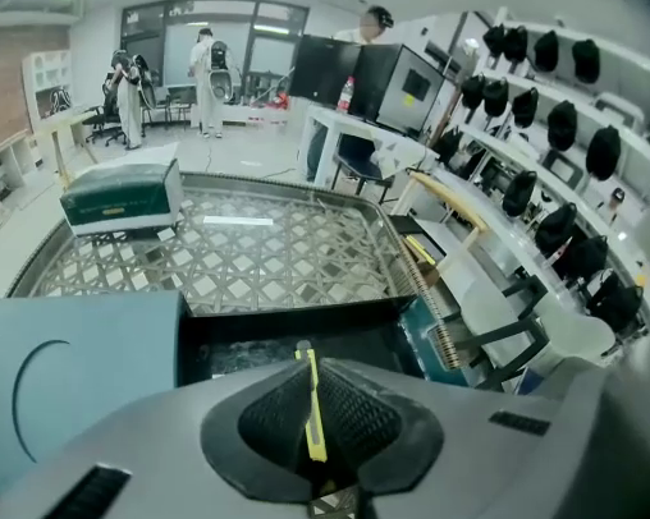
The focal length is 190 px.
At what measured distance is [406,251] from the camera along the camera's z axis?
13.13 inches

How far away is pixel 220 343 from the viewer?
0.152 m

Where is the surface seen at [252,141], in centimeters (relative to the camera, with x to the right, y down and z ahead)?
(-105.4, -178.9, 253.9)

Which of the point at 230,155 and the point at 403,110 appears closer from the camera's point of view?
the point at 403,110

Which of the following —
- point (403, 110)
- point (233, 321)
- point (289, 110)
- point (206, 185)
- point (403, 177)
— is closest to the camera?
point (233, 321)

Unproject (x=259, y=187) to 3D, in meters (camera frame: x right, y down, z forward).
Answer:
(-0.127, -0.143, 0.354)

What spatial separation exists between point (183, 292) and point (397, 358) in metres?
0.253

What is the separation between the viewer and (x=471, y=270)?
1.381m

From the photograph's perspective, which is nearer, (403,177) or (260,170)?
(260,170)

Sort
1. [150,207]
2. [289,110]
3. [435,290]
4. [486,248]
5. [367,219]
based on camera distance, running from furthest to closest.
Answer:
[289,110], [486,248], [435,290], [367,219], [150,207]

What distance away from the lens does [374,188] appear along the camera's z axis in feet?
6.945

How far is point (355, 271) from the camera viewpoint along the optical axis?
292mm

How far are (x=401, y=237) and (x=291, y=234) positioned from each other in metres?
0.539

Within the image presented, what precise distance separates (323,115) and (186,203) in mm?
1030

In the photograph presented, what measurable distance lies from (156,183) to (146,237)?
87 millimetres

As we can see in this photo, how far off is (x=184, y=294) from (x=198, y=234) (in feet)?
0.330

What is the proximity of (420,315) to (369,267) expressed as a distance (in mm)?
119

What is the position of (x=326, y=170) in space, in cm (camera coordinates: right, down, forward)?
(1.5, -51.4, 106.7)

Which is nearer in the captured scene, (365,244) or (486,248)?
(365,244)

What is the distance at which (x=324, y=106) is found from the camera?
3.756 feet

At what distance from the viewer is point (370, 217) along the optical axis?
1.322ft

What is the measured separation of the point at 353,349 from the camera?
19.2 cm

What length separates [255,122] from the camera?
10.109 ft
